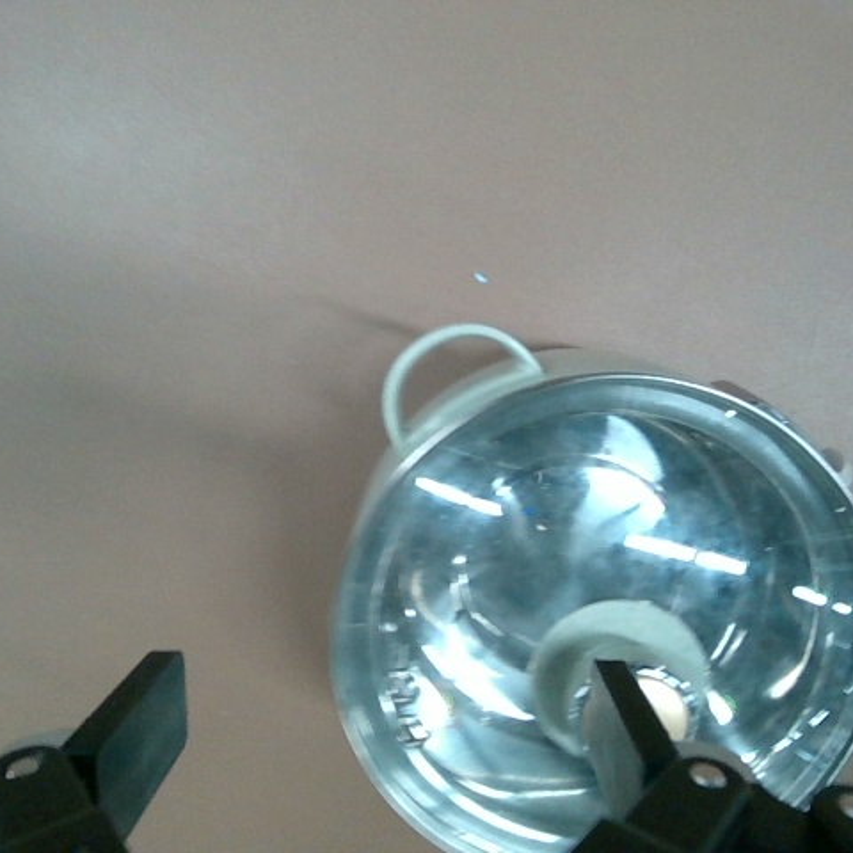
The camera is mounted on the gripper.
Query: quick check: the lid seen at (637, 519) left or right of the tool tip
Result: right
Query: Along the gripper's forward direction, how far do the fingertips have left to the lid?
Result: approx. 233 mm
